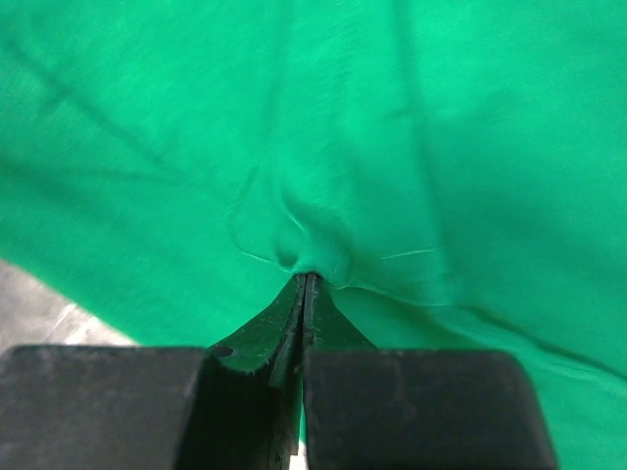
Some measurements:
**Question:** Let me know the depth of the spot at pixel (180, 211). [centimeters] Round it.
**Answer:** 15

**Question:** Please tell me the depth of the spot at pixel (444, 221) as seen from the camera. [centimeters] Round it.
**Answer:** 14

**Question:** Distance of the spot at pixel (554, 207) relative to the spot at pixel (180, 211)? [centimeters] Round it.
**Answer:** 14

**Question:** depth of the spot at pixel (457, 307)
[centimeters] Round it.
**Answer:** 15

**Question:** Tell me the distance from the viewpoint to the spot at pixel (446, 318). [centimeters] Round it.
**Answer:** 15

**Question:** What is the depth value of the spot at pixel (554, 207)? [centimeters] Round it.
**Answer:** 14

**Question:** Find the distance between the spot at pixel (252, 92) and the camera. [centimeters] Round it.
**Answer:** 14

